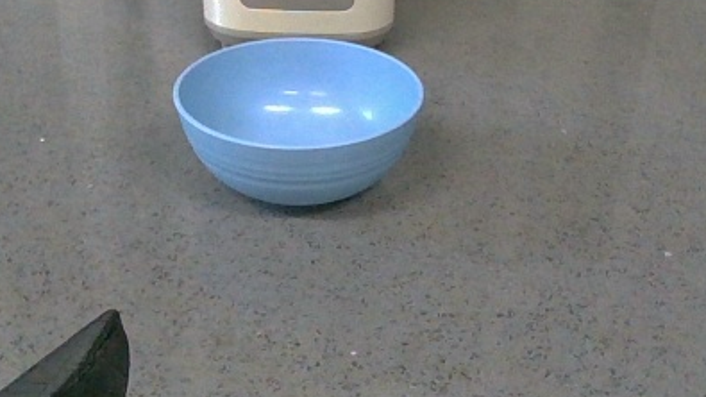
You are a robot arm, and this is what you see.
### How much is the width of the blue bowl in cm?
11.8cm

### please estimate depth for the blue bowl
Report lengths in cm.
45.5cm

